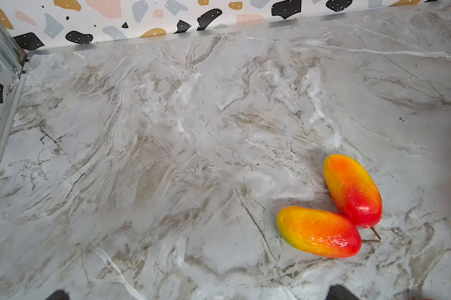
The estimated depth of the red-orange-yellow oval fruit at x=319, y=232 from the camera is 25.9 cm.
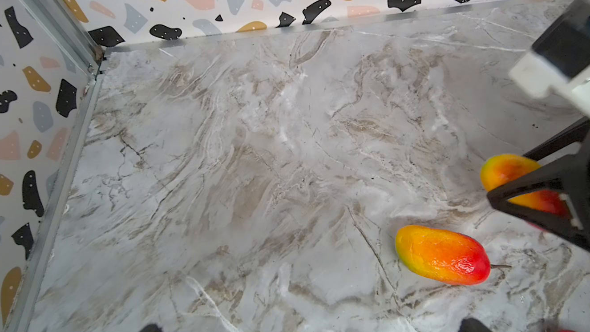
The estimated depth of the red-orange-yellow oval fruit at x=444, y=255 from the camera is 26.1 cm.
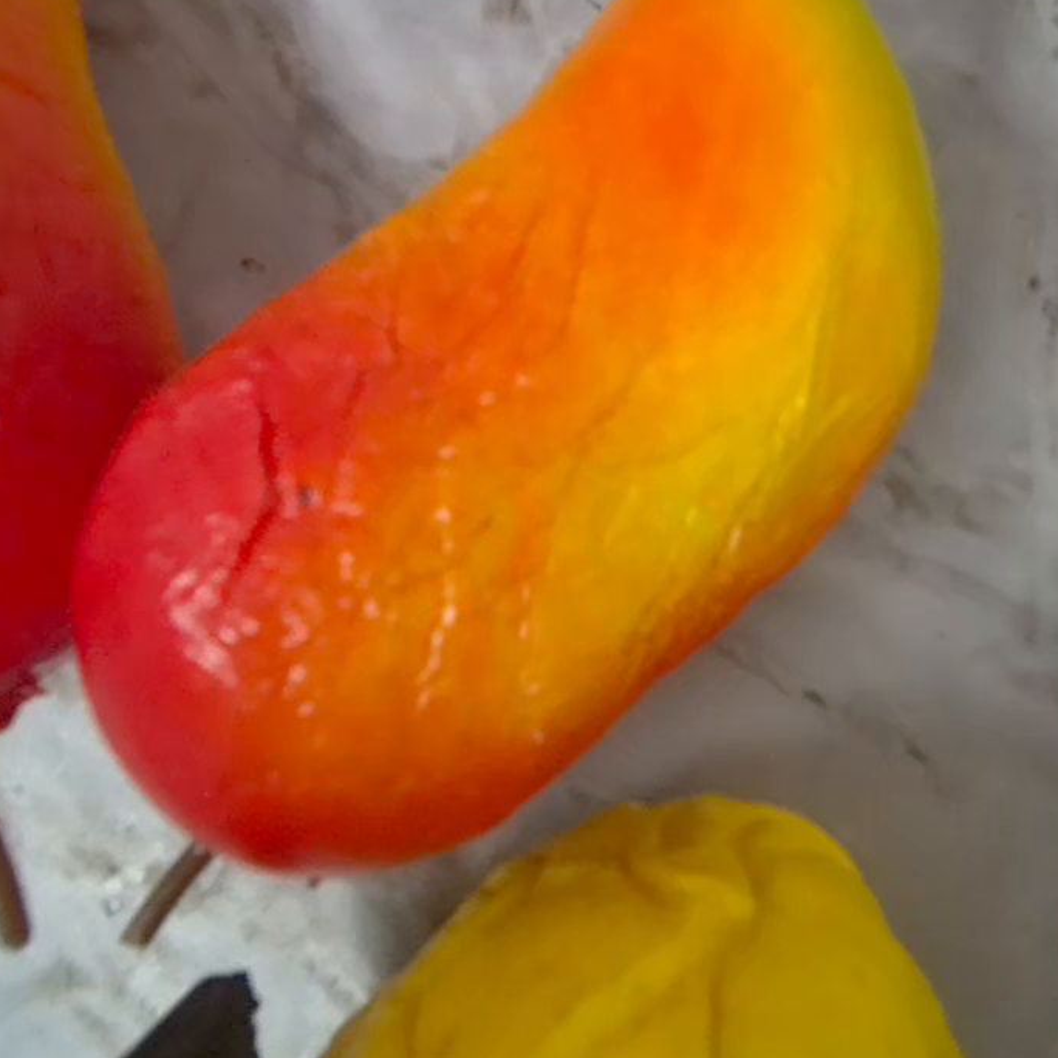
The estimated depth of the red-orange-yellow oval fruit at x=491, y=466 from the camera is 7.2 cm.
